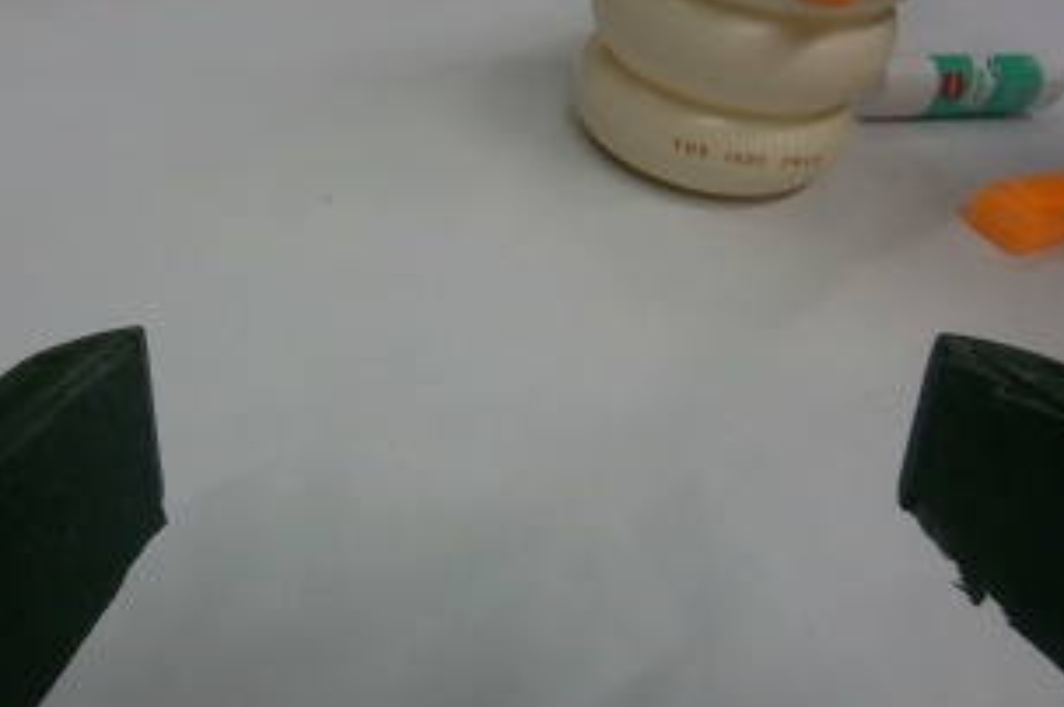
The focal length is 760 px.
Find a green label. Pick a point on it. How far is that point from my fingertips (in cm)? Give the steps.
Where the fingertips would meet: at (523, 380), depth ~ 11.4 cm
Green label: at (985, 82), depth ~ 32.1 cm
Forward = object depth - fingertip depth = 32.1 - 11.4 = 20.7 cm
Right of the fingertips ~ 21.4 cm
Down from the fingertips ~ -11.3 cm
Straight-line distance = sqrt(forward**2 + right**2 + down**2) = sqrt(20.7**2 + 21.4**2 + (-11.3)**2) = 31.8 cm
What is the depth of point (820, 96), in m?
0.237
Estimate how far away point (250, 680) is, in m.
0.142
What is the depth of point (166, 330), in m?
0.200
